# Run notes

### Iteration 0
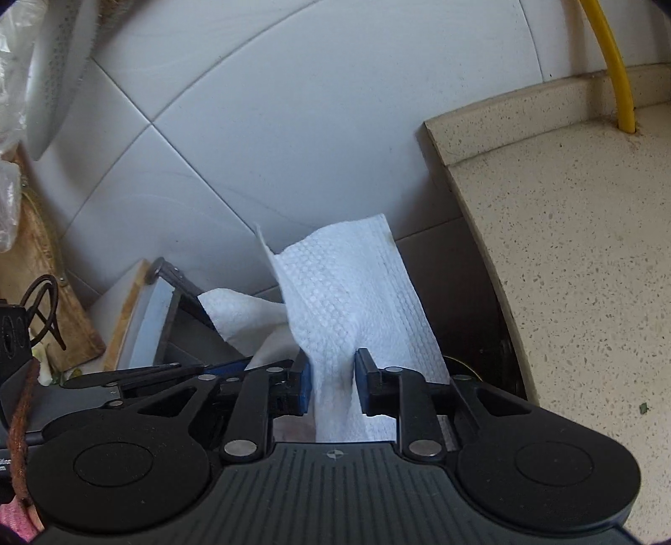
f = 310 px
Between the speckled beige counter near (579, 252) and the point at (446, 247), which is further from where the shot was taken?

The point at (446, 247)

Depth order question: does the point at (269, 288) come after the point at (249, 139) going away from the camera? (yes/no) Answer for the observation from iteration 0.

Yes

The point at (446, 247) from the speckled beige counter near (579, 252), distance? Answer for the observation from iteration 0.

0.199m


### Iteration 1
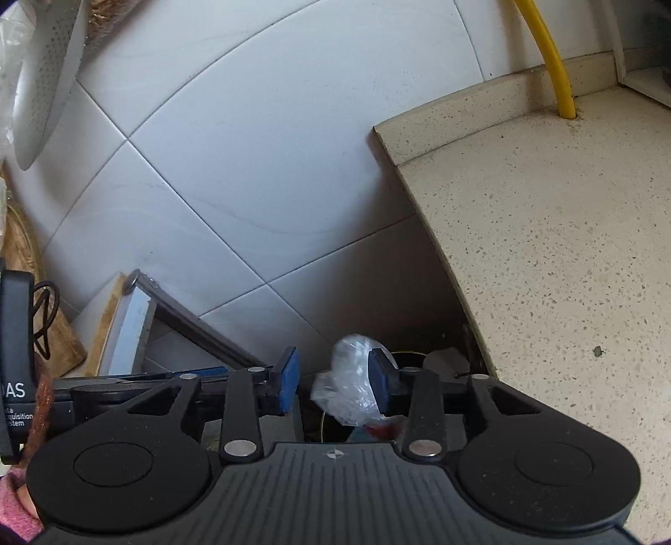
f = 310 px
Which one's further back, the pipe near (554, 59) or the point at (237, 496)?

The pipe near (554, 59)

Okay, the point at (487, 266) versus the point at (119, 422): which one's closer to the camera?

The point at (119, 422)

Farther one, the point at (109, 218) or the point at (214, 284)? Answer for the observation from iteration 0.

The point at (214, 284)

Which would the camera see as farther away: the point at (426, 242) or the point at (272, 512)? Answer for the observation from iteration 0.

The point at (426, 242)

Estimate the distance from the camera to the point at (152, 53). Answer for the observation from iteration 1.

0.179m

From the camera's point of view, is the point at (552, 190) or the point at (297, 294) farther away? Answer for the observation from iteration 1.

The point at (297, 294)

